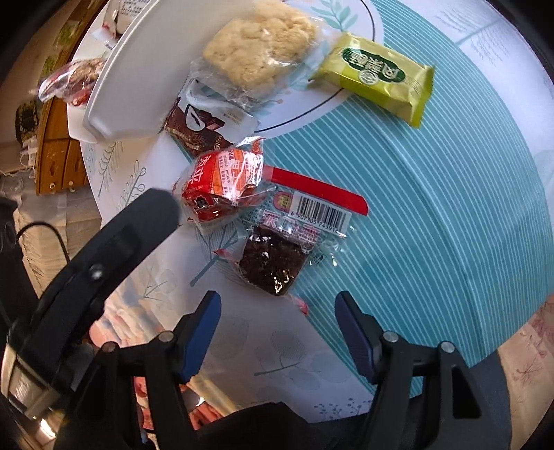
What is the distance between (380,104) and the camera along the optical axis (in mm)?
92

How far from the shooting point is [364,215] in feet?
0.38

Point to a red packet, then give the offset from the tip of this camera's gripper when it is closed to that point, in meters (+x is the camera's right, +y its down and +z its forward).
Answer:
(221, 188), offset (-0.032, -0.063, -0.018)

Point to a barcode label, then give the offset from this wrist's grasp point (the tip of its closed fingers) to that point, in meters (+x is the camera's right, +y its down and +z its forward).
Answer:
(321,212), offset (0.025, -0.052, -0.005)

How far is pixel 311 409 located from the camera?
0.18 m

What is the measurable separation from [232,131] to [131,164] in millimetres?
144

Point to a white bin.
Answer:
[117, 104]

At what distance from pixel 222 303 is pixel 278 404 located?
14.9 centimetres

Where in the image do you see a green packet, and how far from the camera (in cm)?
(377, 76), 8.0 cm

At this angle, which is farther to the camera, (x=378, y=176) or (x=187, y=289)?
(x=187, y=289)

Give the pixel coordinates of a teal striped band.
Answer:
[450,207]

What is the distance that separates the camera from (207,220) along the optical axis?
0.12 meters

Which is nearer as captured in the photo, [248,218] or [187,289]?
[248,218]

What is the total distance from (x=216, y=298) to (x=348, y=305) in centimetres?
6.9

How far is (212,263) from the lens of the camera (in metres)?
0.17

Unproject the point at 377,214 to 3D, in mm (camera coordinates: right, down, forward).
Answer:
(58, -14, 113)

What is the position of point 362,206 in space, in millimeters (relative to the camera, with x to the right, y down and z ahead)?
(49, -18, 115)

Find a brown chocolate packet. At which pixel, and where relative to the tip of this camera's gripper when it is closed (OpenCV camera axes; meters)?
(195,128), offset (-0.064, -0.121, 0.009)

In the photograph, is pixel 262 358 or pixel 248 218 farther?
pixel 262 358

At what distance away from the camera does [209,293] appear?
10.7cm

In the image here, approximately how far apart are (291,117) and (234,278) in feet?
0.41

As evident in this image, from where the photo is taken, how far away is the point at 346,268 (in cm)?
12.8

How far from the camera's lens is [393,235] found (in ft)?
0.37
